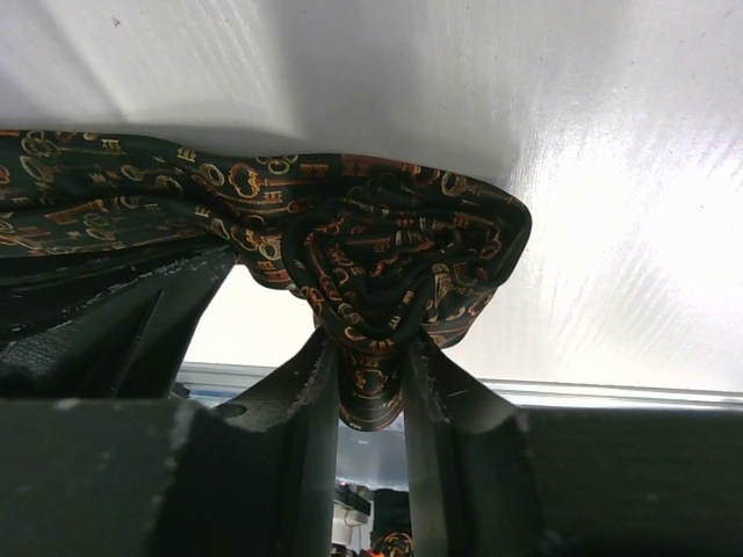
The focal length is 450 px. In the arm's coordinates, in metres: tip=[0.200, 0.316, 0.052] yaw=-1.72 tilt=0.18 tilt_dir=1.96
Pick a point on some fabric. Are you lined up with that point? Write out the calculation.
Fabric: pixel (392, 248)
Going straight down, the gripper lands at: (375, 350)
Gap right in the image ≈ 0.002 m
Gap up in the image ≈ 0.027 m
Image right, in the arm's axes = (cos(yaw), sin(yaw)) = (cos(-1.72), sin(-1.72)) = (-0.149, -0.989)
Image up, in the arm's axes = (-sin(yaw), cos(yaw)) = (0.989, -0.149)
Move = gap right × image right + gap up × image up = 0.002 × (-0.149, -0.989) + 0.027 × (0.989, -0.149) = (0.026, -0.006) m
Target = tip + move = (0.200, 0.316) + (0.026, -0.006) = (0.226, 0.310) m
Distance to move = √(0.026² + (-0.006)²) = 0.027 m
Lined up (within 0.02 m)? 0.027 ≥ 0.02, so no
